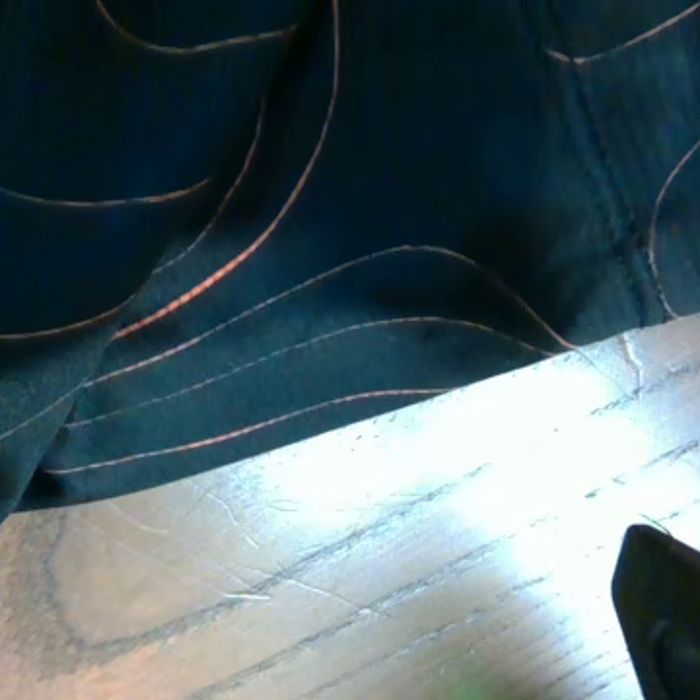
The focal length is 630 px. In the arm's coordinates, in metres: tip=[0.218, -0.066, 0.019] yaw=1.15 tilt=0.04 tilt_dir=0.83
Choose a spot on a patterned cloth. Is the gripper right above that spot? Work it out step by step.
Patterned cloth: at (107, 240)
Spot straight below the gripper: (293, 450)
Gap right in the picture ≈ -0.024 m
Gap up in the picture ≈ 0.049 m
Picture right, in the arm's axes = (cos(yaw), sin(yaw)) = (cos(1.15), sin(1.15)) = (0.408, 0.913)
Picture up, in the arm's axes = (-sin(yaw), cos(yaw)) = (-0.913, 0.408)
Move = gap right × picture right + gap up × picture up = -0.024 × (0.408, 0.913) + 0.049 × (-0.913, 0.408) = (-0.055, -0.002) m
New position = tip + move = (0.218, -0.066) + (-0.055, -0.002) = (0.163, -0.068) m
Distance to move = √((-0.055)² + (-0.002)²) = 0.055 m
Lined up (within 0.02 m)? 0.055 ≥ 0.02, so no
